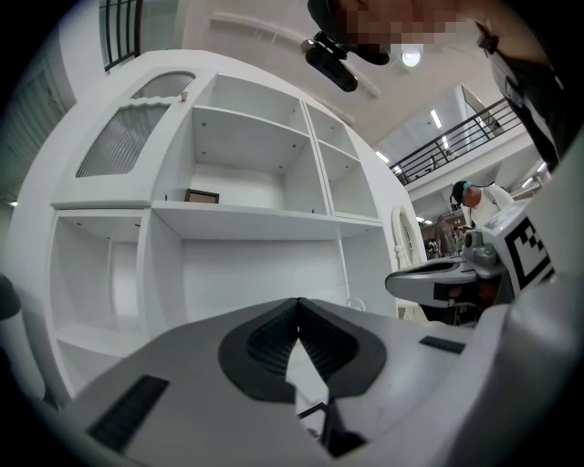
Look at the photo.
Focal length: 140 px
- camera range to the spot at (172, 278) (cm): 27.0
- camera range to the spot at (234, 189) (cm): 50.2
- camera range to the spot at (249, 184) (cm): 53.6
- camera range to the spot at (259, 141) (cm): 42.2
- camera range to the spot at (406, 265) (cm): 97.0
- camera range to the spot at (255, 213) (cm): 26.6
